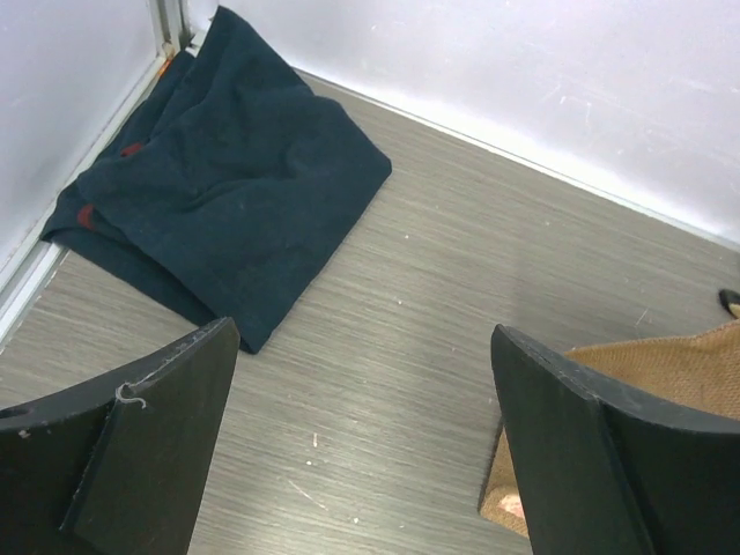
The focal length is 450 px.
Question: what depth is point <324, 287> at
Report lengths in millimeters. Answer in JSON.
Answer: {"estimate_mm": 410}

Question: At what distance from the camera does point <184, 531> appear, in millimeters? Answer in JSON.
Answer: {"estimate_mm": 109}

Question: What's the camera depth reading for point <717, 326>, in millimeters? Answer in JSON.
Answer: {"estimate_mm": 506}

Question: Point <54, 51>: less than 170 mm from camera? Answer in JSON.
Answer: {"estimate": false}

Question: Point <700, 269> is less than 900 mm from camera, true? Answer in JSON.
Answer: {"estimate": true}

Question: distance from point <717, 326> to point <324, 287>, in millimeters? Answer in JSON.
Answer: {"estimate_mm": 448}

